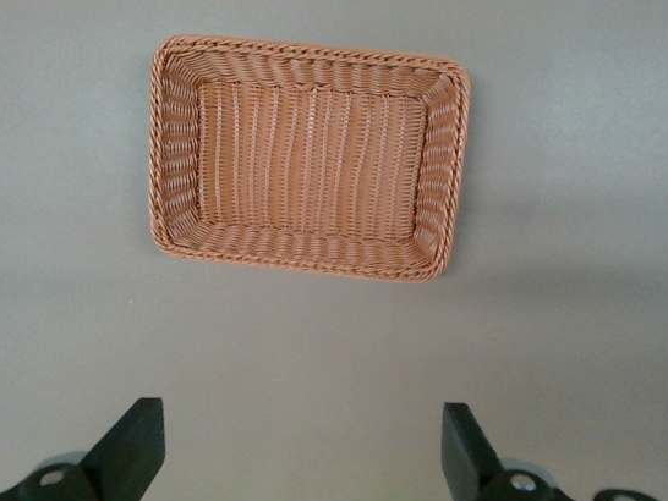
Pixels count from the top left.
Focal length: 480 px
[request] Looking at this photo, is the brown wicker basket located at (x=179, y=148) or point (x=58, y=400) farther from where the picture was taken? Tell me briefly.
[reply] The farther one is point (x=58, y=400).
